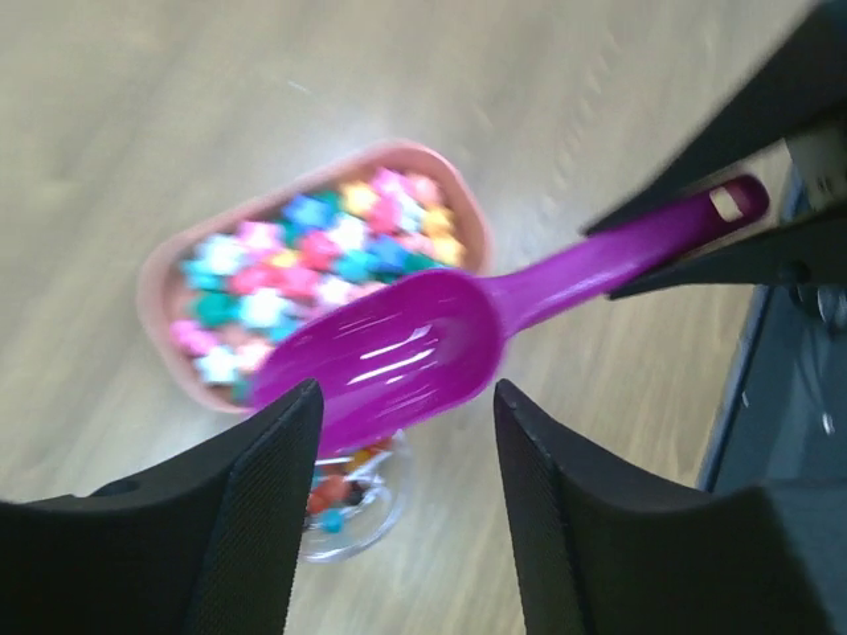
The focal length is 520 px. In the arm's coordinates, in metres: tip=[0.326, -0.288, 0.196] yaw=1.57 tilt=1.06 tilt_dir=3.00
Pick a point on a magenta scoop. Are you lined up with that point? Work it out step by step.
Magenta scoop: pixel (410, 351)
Going straight down, the gripper lands at: (371, 396)
Error right in the image ~ 0.015 m
Error up in the image ~ 0.018 m
Image right, in the arm's axes = (cos(yaw), sin(yaw)) = (cos(1.57), sin(1.57)) = (0.001, 1.000)
Image up, in the arm's axes = (-sin(yaw), cos(yaw)) = (-1.000, 0.001)
Move = error right * image right + error up * image up = 0.015 * (0.001, 1.000) + 0.018 * (-1.000, 0.001) = (-0.018, 0.015) m
New position = tip + move = (0.326, -0.288) + (-0.018, 0.015) = (0.308, -0.273) m
Distance to move = sqrt((-0.018)**2 + 0.015**2) = 0.023 m
Lined up (within 0.02 m)? 0.023 >= 0.02, so no
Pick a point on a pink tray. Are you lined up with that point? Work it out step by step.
Pink tray: pixel (163, 291)
Going straight down, the gripper lands at: (371, 396)
Error right in the image ~ -0.107 m
Error up in the image ~ 0.062 m
Image right, in the arm's axes = (cos(yaw), sin(yaw)) = (cos(1.57), sin(1.57)) = (0.001, 1.000)
Image up, in the arm's axes = (-sin(yaw), cos(yaw)) = (-1.000, 0.001)
Move = error right * image right + error up * image up = -0.107 * (0.001, 1.000) + 0.062 * (-1.000, 0.001) = (-0.062, -0.107) m
New position = tip + move = (0.326, -0.288) + (-0.062, -0.107) = (0.264, -0.395) m
Distance to move = sqrt((-0.062)**2 + (-0.107)**2) = 0.124 m
Lined up (within 0.02 m)? 0.124 >= 0.02, so no
